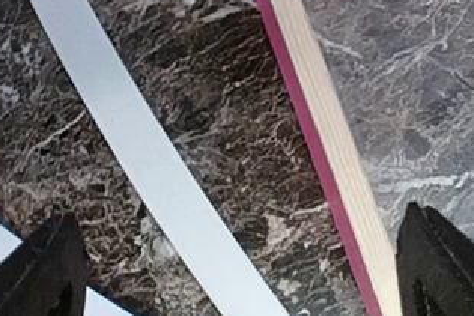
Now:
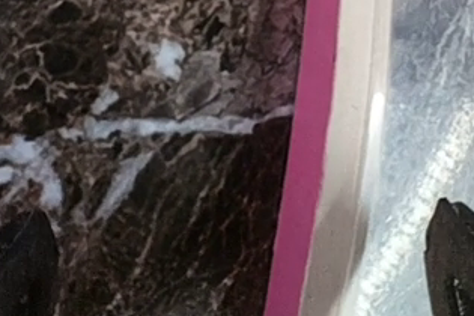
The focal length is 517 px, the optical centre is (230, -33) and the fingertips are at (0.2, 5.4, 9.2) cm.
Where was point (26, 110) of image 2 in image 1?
out of view
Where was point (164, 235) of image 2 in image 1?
[224, 44]
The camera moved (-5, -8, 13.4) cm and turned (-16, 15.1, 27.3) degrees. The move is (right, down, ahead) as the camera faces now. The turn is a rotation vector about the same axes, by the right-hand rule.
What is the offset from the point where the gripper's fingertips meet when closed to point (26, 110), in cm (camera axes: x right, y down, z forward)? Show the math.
Match in image 1: out of view, so can't triangulate
Depth ≈ 10.8 cm
Right of the camera ≈ -4.6 cm
Down from the camera ≈ 3.3 cm
From the fingertips = (right, down, depth) - fingertips = (-4.6, 3.3, 10.8) - (0.2, 5.4, 9.2) = (-4.8, -2.1, 1.6) cm
Between the fingers? no
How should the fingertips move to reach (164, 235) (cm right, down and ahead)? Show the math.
Match in image 1: (224, 44)
Lens distortion: too large to triangulate
Depth ≈ 10.9 cm
Right of the camera ≈ -1.5 cm
Down from the camera ≈ 6.3 cm
From the fingertips = (right, down, depth) - fingertips = (-1.5, 6.3, 10.9) - (0.2, 5.4, 9.2) = (-1.7, 0.9, 1.7) cm
Between the fingers? maybe
